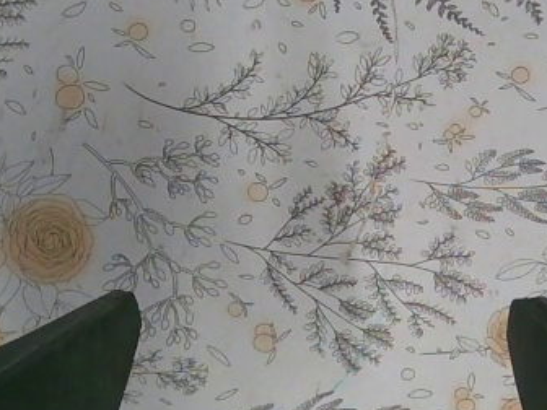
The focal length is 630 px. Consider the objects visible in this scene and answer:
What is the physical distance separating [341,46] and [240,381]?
0.16 m

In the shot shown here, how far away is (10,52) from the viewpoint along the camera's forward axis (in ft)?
0.96

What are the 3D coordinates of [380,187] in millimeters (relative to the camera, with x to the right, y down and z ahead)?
(49, -8, 290)

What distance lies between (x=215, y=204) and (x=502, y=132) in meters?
0.14

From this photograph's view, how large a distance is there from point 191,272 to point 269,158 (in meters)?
0.06

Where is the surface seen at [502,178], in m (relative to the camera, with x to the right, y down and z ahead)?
(0.107, -0.013, 0.289)

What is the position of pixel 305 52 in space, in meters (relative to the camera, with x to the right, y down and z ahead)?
(0.015, -0.069, 0.291)

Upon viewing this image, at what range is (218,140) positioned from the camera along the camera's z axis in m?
0.29

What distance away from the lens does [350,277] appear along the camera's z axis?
11.45 inches

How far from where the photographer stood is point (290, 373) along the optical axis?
292 mm

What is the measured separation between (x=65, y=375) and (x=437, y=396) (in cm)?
21.9

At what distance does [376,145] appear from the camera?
29.1cm

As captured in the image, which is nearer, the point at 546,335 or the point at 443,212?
the point at 546,335

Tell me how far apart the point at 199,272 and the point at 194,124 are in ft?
0.22

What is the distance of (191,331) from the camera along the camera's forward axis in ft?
0.96

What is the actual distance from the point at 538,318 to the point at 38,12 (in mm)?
254

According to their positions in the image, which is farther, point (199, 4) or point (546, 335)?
point (199, 4)

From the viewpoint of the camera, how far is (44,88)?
0.964 ft

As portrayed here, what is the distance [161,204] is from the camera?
11.52 inches

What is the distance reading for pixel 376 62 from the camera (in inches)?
11.44
